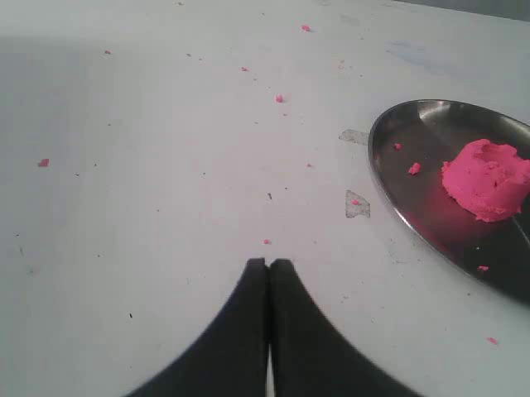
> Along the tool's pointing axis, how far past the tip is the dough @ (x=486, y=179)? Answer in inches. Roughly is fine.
8 in
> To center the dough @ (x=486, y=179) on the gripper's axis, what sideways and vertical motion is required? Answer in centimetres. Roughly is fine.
Right: 18 cm, down: 4 cm
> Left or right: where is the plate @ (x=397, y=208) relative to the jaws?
Right
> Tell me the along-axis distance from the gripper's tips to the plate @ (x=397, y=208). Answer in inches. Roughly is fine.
8 in
